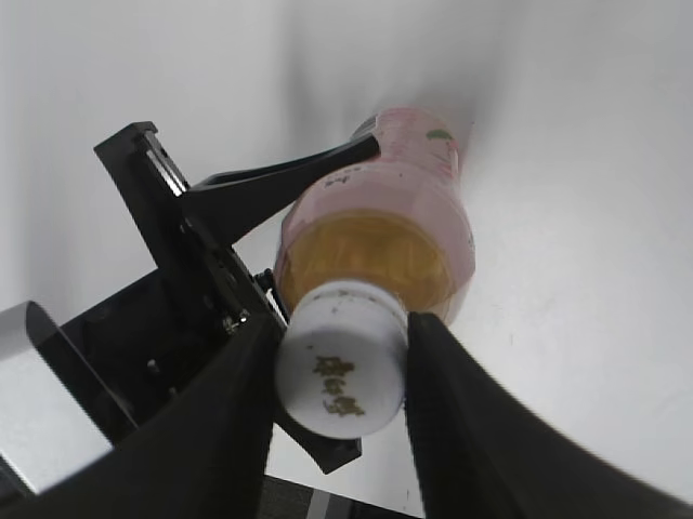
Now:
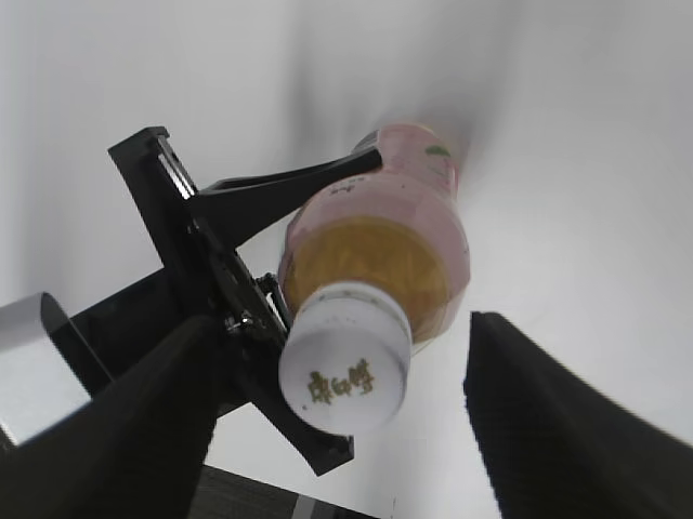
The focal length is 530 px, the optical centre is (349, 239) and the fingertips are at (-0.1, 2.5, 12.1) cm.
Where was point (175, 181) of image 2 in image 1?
[166, 177]
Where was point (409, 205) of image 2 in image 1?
[408, 195]
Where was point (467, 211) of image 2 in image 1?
[474, 192]
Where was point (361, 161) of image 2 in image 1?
[357, 149]
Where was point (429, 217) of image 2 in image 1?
[429, 207]
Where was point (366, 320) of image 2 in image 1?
[362, 321]
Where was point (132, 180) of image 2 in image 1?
[120, 178]
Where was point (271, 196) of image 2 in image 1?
[265, 189]
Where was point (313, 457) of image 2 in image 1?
[319, 458]
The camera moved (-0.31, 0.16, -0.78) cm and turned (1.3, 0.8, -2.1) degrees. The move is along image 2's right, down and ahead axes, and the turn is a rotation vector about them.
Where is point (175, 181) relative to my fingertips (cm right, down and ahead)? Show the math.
Match in image 1: (166, 177)
Lens distortion: small
With the camera's turn undone = (166, 177) rotated by (-1.3, -0.8, 2.1) degrees = (160, 182)
Shift in x = 160 - 175 = -15 px
Pixels from centre = 160 - 349 = -189 px
Depth = (focal length · move right - pixels from centre · move ahead) / shift = (530 · (-0.31) - (-189) · (-0.78)) / (-15) = (-164.3 - 147.42) / (-15) = -311.72 / (-15) = 20.8 cm
Right of the camera = (x - centre x) · depth / focal length = (175 - 349) · 20.8 / 530 = -6.8 cm
Down from the camera = (y - centre y) · depth / focal length = (181 - 239) · 20.8 / 530 = -2.3 cm
From the fingertips = (right, down, depth) - fingertips = (-6.8, -2.3, 20.8) - (-0.1, 2.5, 12.1) = (-6.7, -4.8, 8.7) cm
Between the fingers? no
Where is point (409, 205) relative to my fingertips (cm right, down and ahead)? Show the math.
Match in image 1: (408, 195)
Lens distortion: small
With the camera's turn undone = (408, 195) rotated by (-1.3, -0.8, 2.1) degrees = (402, 209)
Shift in x = 402 - 409 = -7 px, too small to triangulate
Depth ≈ 16.2 cm
Right of the camera = (x - centre x) · depth / focal length = (409 - 349) · 16.2 / 530 = 1.8 cm
Down from the camera = (y - centre y) · depth / focal length = (205 - 239) · 16.2 / 530 = -1.0 cm
From the fingertips = (right, down, depth) - fingertips = (1.8, -1.0, 16.2) - (-0.1, 2.5, 12.1) = (1.9, -3.5, 4.1) cm
Between the fingers? no
